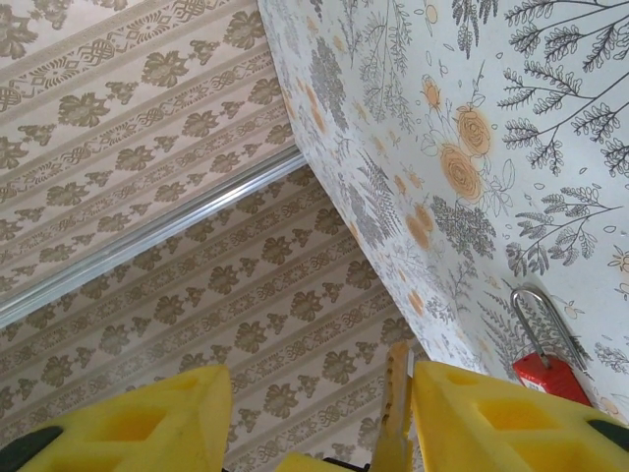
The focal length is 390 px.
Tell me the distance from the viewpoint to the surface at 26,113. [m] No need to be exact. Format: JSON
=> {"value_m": 0.52}
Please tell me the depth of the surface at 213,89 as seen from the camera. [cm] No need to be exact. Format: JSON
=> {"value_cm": 65}
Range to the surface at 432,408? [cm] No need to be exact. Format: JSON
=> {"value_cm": 8}
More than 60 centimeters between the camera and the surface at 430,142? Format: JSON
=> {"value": false}
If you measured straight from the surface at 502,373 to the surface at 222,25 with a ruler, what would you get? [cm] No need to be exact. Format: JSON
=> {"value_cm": 57}
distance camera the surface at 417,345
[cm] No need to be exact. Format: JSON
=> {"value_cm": 77}
